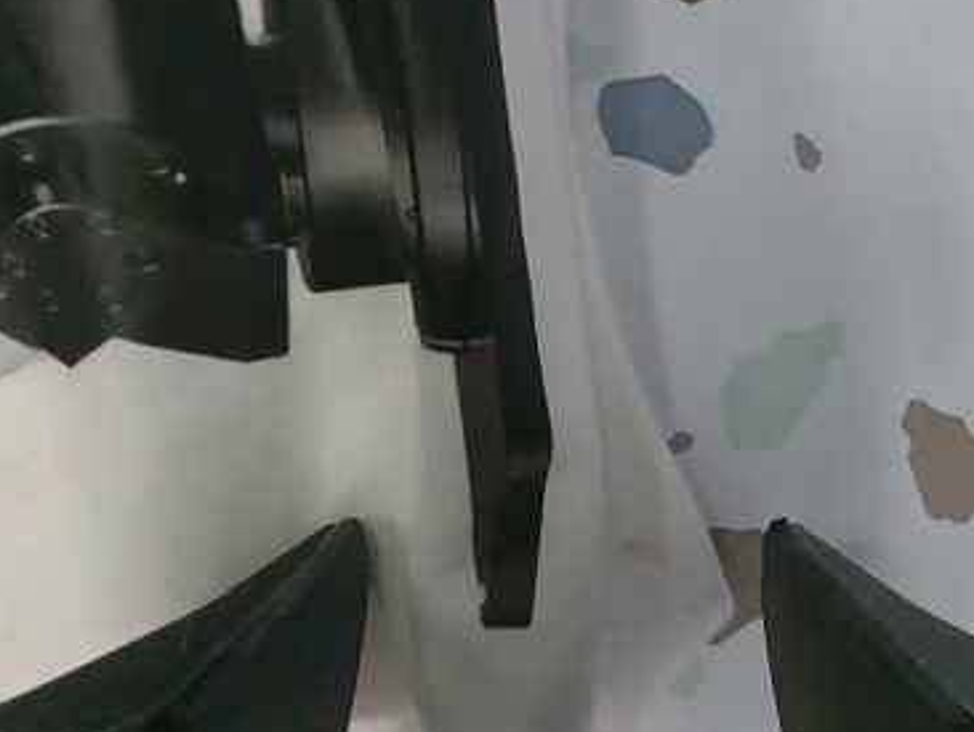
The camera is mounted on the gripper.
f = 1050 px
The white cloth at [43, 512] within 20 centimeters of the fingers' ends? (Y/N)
Y
